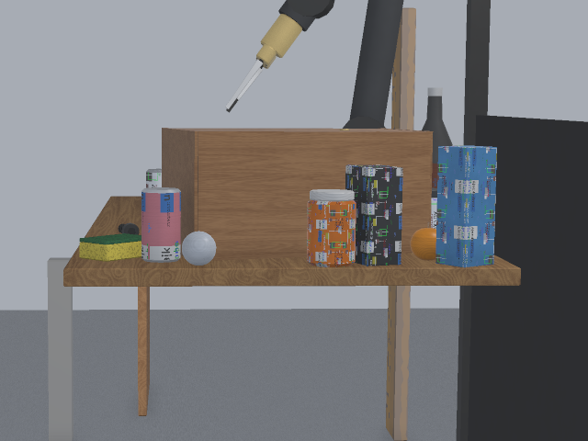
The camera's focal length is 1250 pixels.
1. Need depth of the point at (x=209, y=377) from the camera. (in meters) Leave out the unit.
5.18
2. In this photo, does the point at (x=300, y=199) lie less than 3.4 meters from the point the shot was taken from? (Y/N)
Y
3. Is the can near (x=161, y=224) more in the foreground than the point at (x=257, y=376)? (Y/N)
Y
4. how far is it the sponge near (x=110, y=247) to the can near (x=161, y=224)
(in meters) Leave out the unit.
0.10
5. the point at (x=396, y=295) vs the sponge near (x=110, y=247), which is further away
point at (x=396, y=295)
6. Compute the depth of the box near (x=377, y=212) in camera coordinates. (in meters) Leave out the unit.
2.07
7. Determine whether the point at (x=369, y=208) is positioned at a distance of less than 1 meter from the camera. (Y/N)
N
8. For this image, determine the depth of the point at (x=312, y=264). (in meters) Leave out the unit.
2.07
